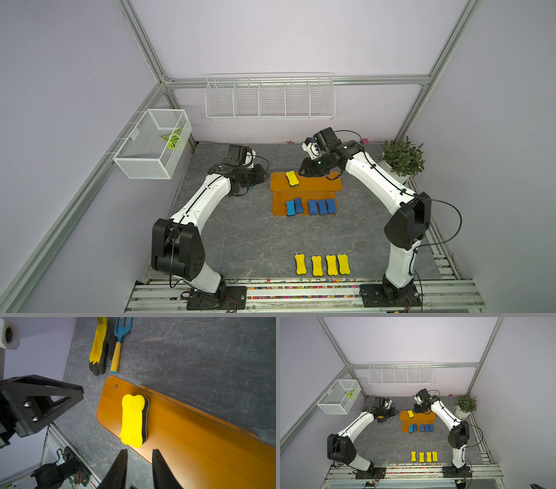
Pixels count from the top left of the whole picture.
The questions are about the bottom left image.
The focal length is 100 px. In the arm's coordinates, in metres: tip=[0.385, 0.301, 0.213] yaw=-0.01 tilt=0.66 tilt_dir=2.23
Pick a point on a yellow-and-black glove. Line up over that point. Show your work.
Yellow-and-black glove: pixel (98, 346)
Going straight down, the gripper lands at: (155, 437)
Gap right in the picture ≈ -0.260 m
Gap up in the picture ≈ 0.254 m
Picture right, in the arm's axes = (cos(yaw), sin(yaw)) = (cos(-0.01), sin(-0.01)) = (1.000, -0.010)
Picture up, in the arm's axes = (-sin(yaw), cos(yaw)) = (0.010, 1.000)
Move = gap right · picture right + gap up · picture up = -0.260 · (1.000, -0.010) + 0.254 · (0.010, 1.000) = (-0.257, 0.257) m
Goal = tip + move = (0.385, 0.301) + (-0.257, 0.257) = (0.128, 0.558) m
Length of the move = √((-0.257)² + 0.257²) = 0.363 m
Lined up before moving (within 0.02 m)? 0.363 ≥ 0.02, so no
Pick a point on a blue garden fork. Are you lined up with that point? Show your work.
Blue garden fork: pixel (119, 339)
Going straight down, the gripper lands at: (155, 437)
Gap right in the picture ≈ -0.169 m
Gap up in the picture ≈ 0.263 m
Picture right, in the arm's axes = (cos(yaw), sin(yaw)) = (cos(-0.01), sin(-0.01)) = (1.000, -0.010)
Picture up, in the arm's axes = (-sin(yaw), cos(yaw)) = (0.010, 1.000)
Move = gap right · picture right + gap up · picture up = -0.169 · (1.000, -0.010) + 0.263 · (0.010, 1.000) = (-0.166, 0.265) m
Goal = tip + move = (0.385, 0.301) + (-0.166, 0.265) = (0.219, 0.566) m
Length of the move = √((-0.166)² + 0.265²) = 0.313 m
Lined up (within 0.02 m)? 0.313 ≥ 0.02, so no
